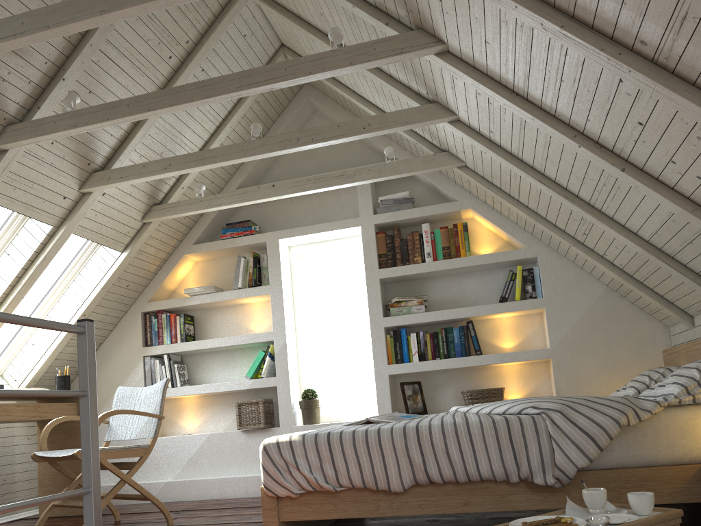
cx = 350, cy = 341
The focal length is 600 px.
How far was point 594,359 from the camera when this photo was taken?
370 centimetres

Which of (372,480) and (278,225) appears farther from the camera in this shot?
(278,225)

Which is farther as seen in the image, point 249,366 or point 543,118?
point 249,366

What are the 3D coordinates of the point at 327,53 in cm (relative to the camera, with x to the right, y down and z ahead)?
(-9, -116, 242)

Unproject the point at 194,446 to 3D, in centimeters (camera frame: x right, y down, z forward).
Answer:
(-111, 75, 430)

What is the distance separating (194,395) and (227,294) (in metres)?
0.79

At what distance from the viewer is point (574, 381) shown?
3.72 metres

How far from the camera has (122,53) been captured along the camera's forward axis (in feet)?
9.88

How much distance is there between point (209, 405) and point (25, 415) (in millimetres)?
1295

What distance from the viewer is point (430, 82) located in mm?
2757

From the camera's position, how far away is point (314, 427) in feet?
13.4

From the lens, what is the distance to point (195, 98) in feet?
8.37

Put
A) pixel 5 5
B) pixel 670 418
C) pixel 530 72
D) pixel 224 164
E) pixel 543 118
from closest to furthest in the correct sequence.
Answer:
1. pixel 670 418
2. pixel 530 72
3. pixel 543 118
4. pixel 5 5
5. pixel 224 164

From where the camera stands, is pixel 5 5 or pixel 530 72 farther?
pixel 5 5

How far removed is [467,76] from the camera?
233 cm

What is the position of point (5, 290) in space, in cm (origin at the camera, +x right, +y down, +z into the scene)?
(-198, -29, 345)

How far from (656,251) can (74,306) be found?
3.52 metres

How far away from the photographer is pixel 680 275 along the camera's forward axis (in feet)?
8.68

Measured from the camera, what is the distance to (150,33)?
3.05 m

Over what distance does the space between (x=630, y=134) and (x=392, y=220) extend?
221 cm

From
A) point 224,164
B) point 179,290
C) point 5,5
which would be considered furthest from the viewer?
point 179,290

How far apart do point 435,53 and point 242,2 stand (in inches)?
60.7

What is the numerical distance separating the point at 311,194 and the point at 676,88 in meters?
3.14
